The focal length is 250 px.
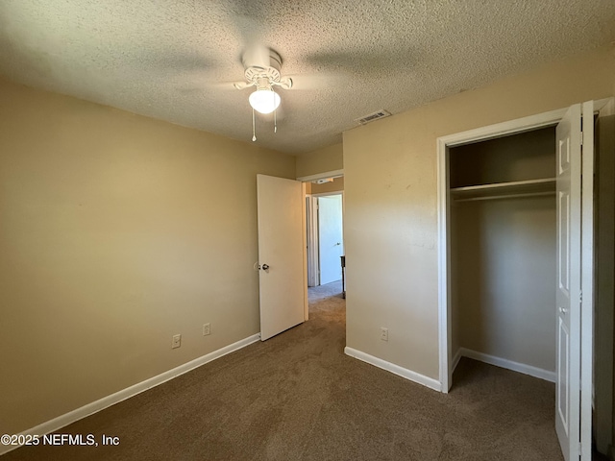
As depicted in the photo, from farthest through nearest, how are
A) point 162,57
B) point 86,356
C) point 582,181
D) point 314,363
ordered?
point 314,363, point 86,356, point 162,57, point 582,181

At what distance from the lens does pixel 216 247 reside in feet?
8.96

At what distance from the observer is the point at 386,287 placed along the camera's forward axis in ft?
7.85

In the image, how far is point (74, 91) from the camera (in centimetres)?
181

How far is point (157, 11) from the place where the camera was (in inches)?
45.0

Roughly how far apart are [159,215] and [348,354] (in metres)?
2.35

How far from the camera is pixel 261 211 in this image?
3.07 m

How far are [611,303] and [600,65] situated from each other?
4.52 feet

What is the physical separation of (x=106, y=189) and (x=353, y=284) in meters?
2.35

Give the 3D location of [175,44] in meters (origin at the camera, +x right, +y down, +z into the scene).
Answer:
(-0.71, -1.00, 1.36)

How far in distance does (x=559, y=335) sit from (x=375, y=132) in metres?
2.02

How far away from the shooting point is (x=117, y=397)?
2055mm

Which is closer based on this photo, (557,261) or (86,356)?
(557,261)

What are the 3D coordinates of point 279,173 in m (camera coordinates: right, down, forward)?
(-0.38, -0.77, 3.40)

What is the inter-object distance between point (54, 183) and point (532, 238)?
12.8 ft

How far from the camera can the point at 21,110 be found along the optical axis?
66.4 inches

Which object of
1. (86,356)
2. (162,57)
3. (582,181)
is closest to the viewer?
(582,181)

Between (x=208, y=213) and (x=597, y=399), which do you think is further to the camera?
(x=208, y=213)

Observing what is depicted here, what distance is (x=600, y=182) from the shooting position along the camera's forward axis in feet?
4.80

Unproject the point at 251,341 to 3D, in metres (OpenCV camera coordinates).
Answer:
(-0.67, 1.33, 3.02)

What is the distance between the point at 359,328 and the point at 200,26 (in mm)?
2662

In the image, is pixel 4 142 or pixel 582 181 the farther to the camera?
pixel 4 142

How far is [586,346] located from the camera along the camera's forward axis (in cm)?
121
